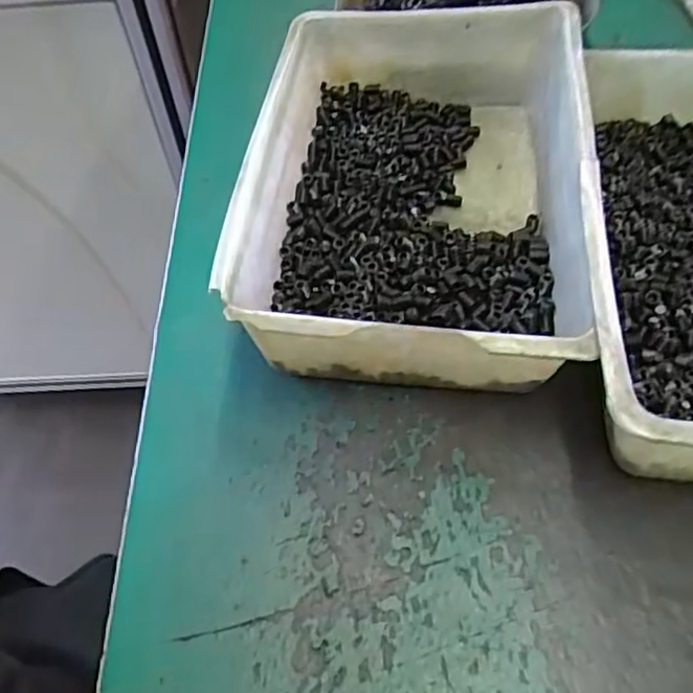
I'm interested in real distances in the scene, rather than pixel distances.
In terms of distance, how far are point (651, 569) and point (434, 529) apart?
0.238 feet

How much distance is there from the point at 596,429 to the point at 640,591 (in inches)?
2.28

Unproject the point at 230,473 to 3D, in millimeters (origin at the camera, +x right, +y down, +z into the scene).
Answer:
(-44, 49, 261)

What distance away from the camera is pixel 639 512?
238mm

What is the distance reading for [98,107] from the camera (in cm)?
69.5

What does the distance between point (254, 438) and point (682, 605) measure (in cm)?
16.0

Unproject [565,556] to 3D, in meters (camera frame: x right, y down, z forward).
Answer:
(0.075, 0.071, 0.231)

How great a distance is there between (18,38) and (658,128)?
1.851 feet

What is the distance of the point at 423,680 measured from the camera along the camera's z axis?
0.696ft

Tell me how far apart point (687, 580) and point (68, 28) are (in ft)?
2.12

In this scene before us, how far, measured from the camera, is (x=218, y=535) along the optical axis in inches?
9.73

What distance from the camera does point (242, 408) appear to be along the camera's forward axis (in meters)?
0.28

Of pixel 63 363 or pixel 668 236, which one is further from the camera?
pixel 63 363

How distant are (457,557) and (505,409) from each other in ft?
0.20

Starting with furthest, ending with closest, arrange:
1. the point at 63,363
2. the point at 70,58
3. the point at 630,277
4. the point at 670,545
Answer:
the point at 63,363, the point at 70,58, the point at 630,277, the point at 670,545

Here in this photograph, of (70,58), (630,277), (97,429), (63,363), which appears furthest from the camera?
(97,429)

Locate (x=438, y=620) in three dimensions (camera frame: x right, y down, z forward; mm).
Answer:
(30, 90, 223)

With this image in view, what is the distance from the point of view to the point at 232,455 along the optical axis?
0.27 m

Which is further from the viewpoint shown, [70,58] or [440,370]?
[70,58]

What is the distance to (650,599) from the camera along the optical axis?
0.725ft

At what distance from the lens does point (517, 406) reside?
0.27 meters

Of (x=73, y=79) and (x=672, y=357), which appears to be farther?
(x=73, y=79)

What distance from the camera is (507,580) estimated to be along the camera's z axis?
0.23m
